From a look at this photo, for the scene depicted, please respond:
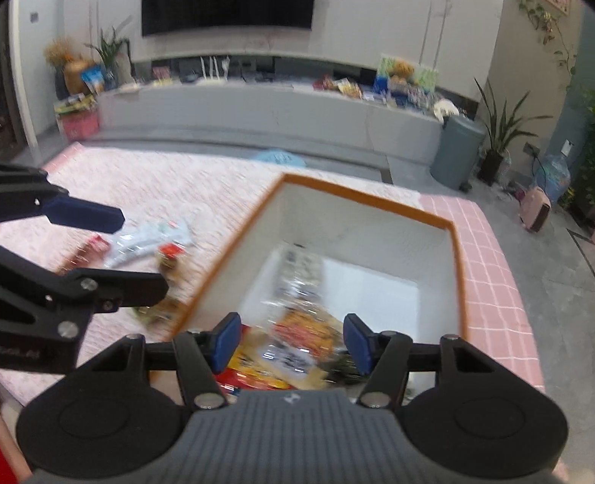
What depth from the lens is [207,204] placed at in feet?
1.477

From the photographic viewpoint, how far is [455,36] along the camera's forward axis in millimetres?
1178

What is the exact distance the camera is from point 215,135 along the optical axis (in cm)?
162.7

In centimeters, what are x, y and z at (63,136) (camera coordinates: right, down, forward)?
(-195.7, -91.7, 164.1)

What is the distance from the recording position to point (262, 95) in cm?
148.3

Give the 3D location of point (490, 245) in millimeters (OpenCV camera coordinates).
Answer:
(373, 4, 455)

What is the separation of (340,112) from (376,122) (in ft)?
0.713

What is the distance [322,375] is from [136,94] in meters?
2.052

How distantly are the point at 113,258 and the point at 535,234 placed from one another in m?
1.856

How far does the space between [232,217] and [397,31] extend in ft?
5.377

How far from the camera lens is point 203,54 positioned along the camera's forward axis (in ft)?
5.049

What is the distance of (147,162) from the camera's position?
55.1cm

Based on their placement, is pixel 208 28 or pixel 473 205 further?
pixel 208 28

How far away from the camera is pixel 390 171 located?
146.4cm

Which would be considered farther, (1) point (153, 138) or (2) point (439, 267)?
(1) point (153, 138)

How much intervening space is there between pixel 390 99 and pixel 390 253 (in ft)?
4.760

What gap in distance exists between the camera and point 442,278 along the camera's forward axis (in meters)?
0.276

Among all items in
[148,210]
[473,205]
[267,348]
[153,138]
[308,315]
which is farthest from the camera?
[153,138]

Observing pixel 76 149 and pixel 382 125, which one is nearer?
pixel 76 149

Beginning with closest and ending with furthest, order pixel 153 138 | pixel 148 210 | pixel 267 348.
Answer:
pixel 267 348 → pixel 148 210 → pixel 153 138

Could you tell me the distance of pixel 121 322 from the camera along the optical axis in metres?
0.278

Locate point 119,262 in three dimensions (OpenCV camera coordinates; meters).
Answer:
(-0.244, 0.026, 0.334)

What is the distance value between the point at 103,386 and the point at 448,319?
0.260 meters
